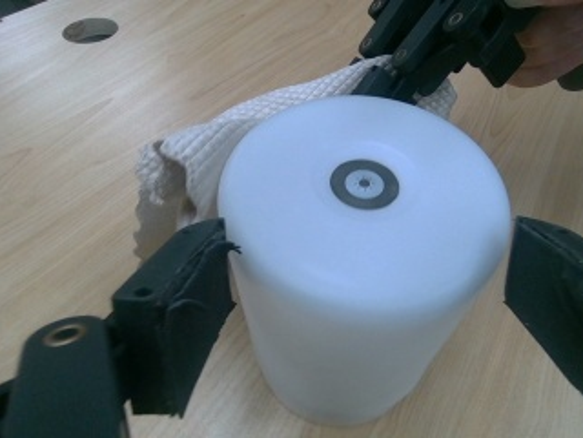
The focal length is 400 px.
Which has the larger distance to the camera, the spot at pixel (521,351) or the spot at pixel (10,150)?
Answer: The spot at pixel (10,150).
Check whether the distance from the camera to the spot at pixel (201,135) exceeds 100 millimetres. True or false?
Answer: True.
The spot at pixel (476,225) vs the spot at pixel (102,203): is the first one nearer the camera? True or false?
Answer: True.
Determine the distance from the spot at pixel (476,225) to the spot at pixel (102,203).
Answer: Approx. 243 millimetres.
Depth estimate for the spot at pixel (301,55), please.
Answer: Approx. 372 millimetres.
